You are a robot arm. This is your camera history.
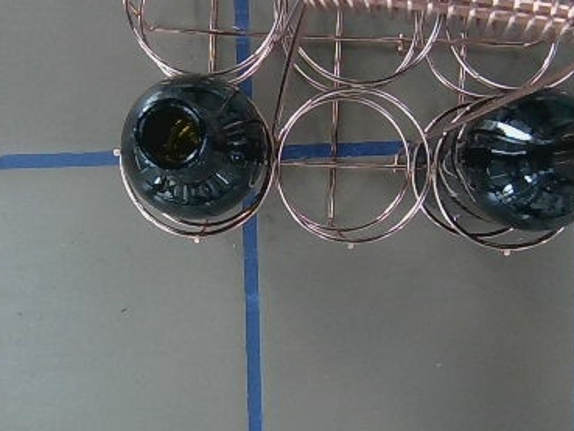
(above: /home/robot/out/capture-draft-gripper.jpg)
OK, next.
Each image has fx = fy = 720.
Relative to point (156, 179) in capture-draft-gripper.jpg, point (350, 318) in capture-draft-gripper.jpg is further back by 0.18 m.
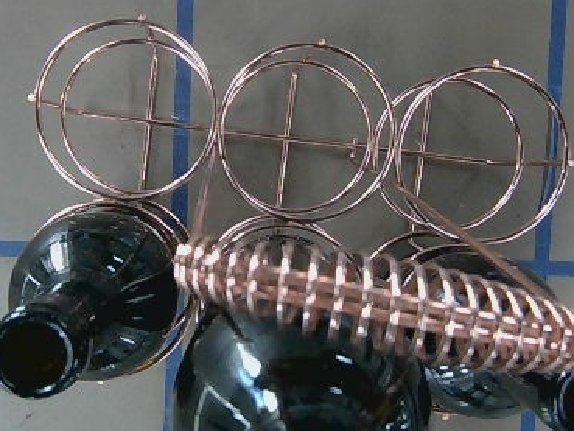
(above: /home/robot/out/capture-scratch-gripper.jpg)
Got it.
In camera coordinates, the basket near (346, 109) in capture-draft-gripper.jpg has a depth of 0.51 m.
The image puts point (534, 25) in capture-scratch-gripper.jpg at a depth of 0.46 m.
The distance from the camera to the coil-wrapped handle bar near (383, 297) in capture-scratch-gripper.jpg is 0.14 m.
